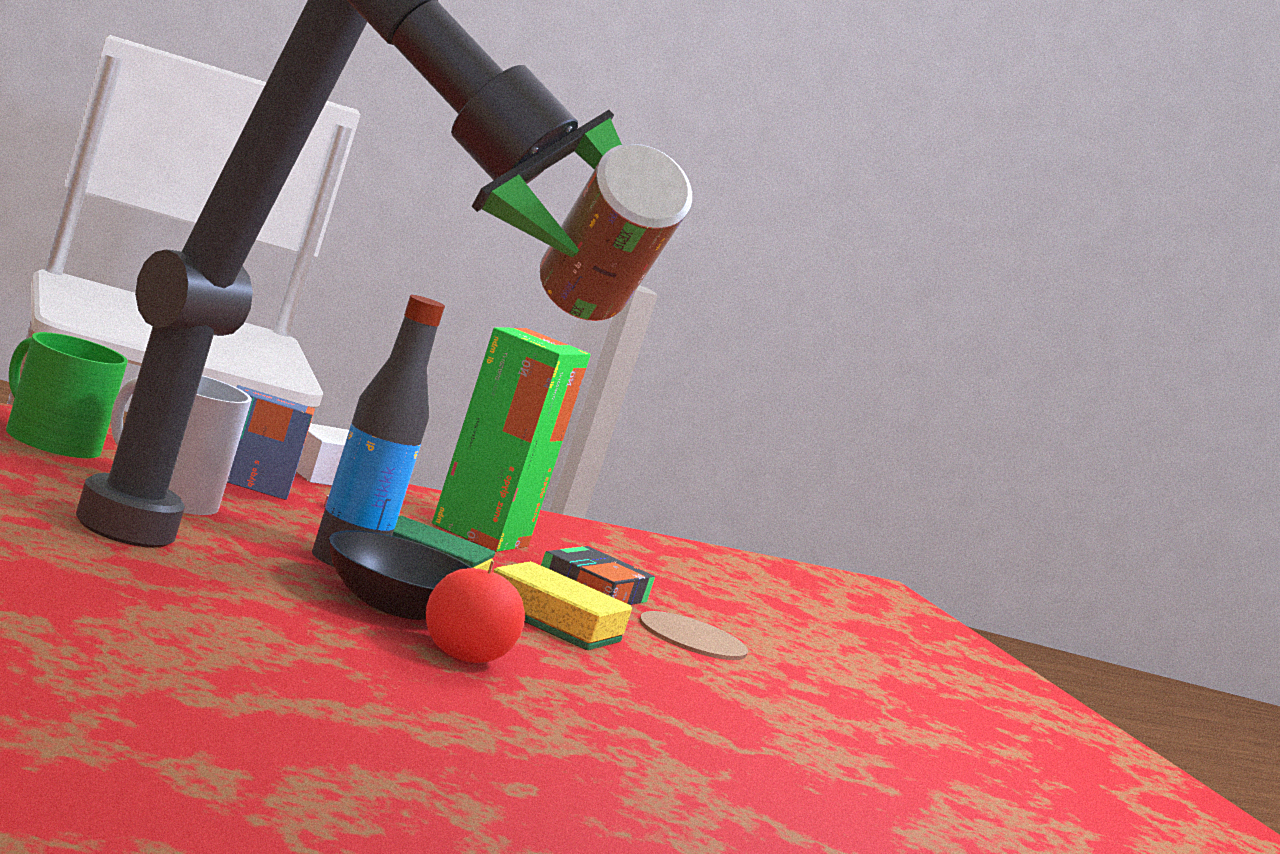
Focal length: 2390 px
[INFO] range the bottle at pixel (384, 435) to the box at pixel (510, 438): 0.25 meters
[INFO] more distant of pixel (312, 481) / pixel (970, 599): pixel (970, 599)
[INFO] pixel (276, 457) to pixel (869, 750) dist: 0.59 meters
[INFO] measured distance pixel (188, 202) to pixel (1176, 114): 2.59 meters
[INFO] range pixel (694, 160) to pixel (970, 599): 1.28 meters
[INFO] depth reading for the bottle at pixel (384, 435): 1.95 meters
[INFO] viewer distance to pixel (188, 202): 3.87 meters
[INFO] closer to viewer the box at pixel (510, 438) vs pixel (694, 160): the box at pixel (510, 438)
